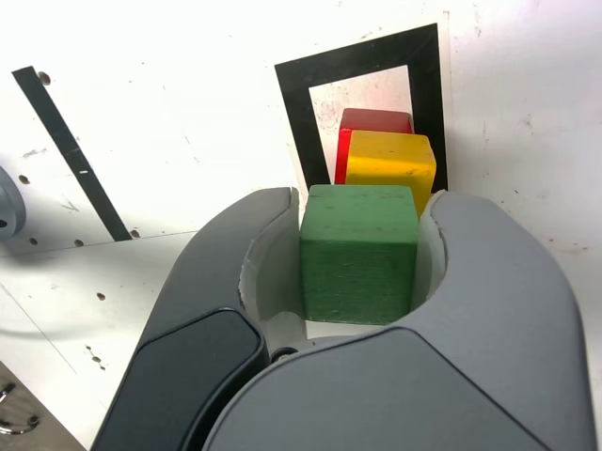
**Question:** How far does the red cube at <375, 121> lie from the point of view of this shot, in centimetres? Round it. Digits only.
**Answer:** 22

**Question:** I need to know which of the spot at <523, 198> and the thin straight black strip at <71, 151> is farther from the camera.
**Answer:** thin straight black strip at <71, 151>

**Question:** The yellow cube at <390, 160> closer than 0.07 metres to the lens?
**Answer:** no

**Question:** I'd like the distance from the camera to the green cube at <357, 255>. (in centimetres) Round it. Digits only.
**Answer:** 11

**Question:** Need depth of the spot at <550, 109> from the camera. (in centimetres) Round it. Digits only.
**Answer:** 22

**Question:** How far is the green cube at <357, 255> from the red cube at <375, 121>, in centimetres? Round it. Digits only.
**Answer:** 13

